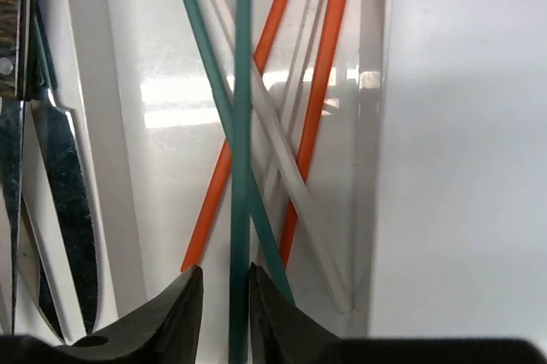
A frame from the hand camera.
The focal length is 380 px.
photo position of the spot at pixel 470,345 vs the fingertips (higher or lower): Lower
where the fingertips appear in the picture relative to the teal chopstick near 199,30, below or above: Below
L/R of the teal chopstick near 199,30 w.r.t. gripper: Left
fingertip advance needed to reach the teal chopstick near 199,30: 70 millimetres
